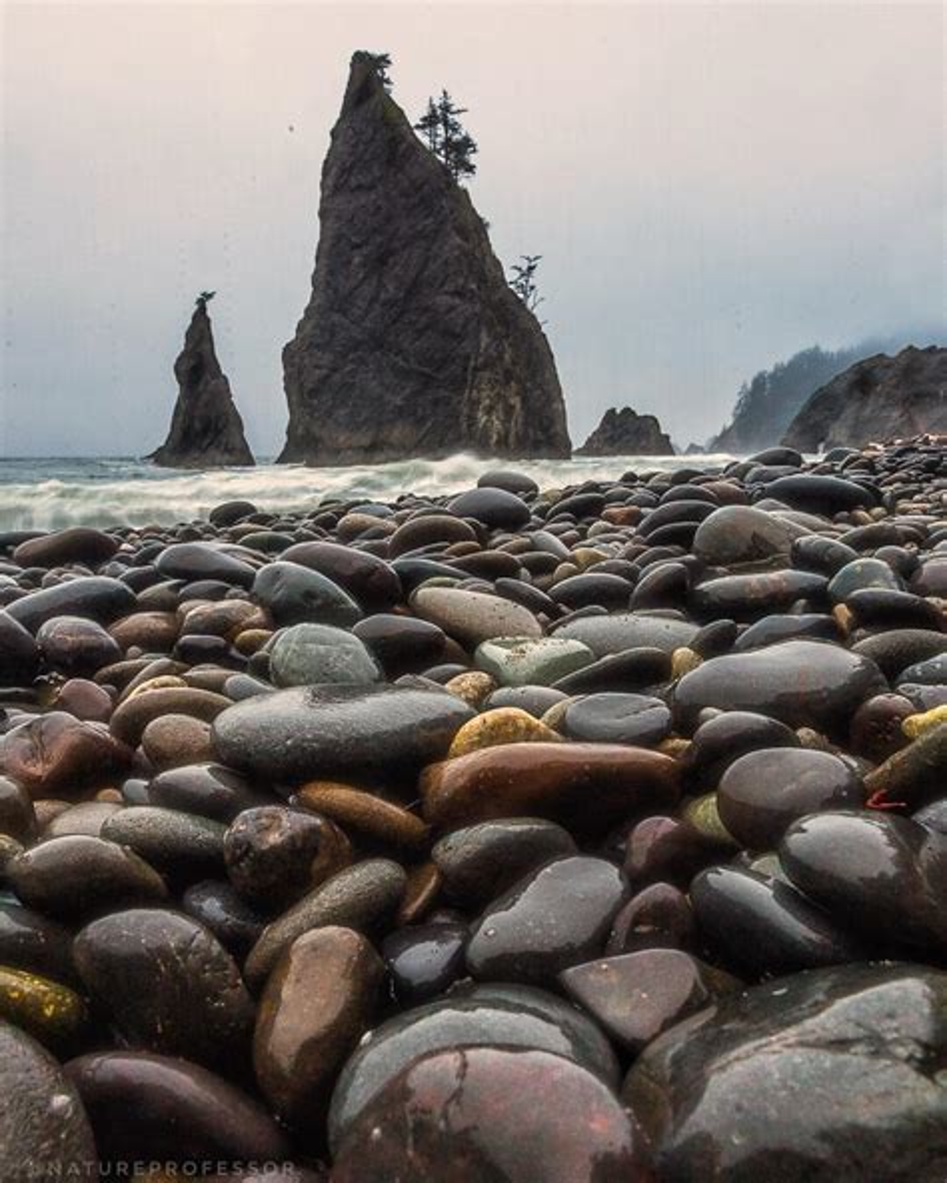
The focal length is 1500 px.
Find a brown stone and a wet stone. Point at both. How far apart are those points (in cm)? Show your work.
Brown stone: pixel (550, 784), depth: about 74.6 cm
Wet stone: pixel (492, 1124), depth: about 69.9 cm
Difference in the image plane: about 15.5 cm
Depth difference = 74.6 - 69.9 = 4.7 cm
Distance = sqrt(difference in the image plane^2 + depth difference^2) = sqrt(15.5^2 + 4.7^2) = 16.2 cm
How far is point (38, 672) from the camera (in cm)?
82.8
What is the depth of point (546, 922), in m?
0.73
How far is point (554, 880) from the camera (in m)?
0.73
